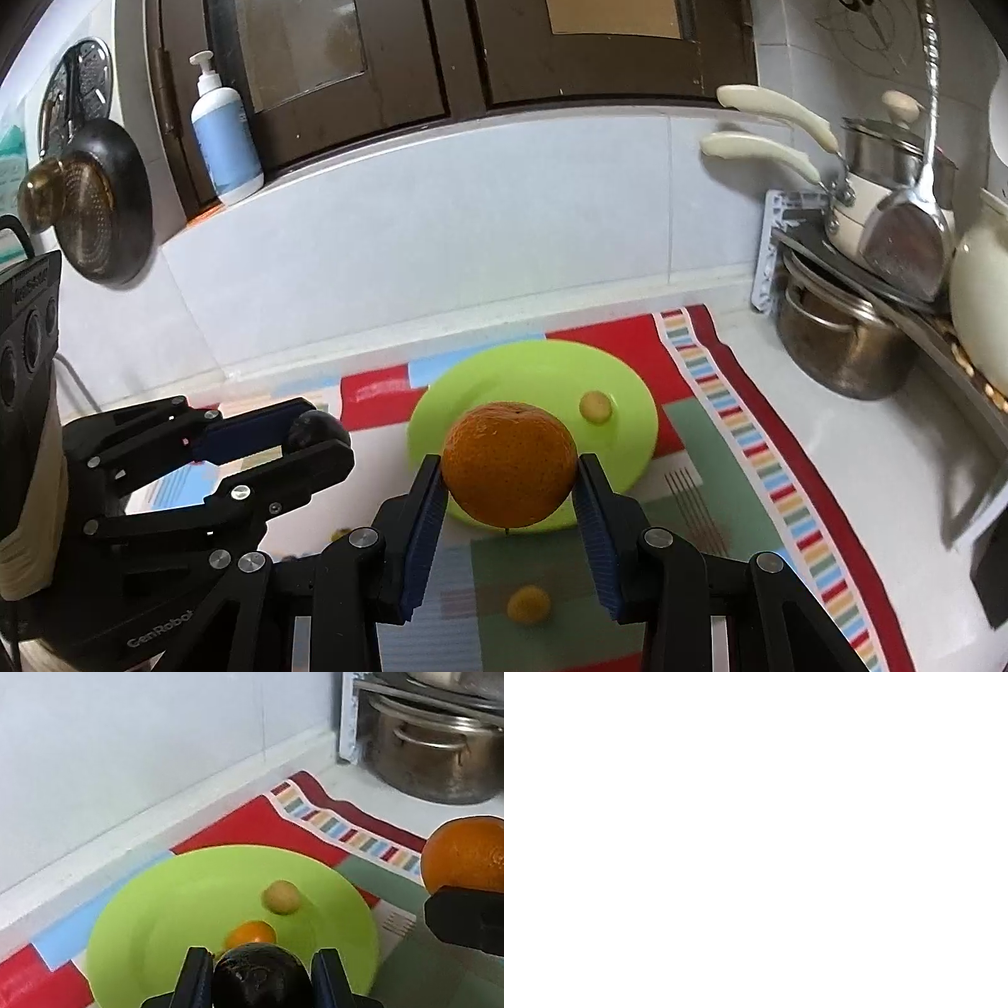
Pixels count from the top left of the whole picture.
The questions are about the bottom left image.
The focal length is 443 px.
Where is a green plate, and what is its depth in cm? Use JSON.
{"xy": [124, 937], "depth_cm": 33.2}
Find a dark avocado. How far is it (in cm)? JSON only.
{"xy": [262, 998], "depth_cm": 10.9}
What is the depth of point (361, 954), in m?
0.308
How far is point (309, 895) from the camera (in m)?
0.367
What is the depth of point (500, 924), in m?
0.109
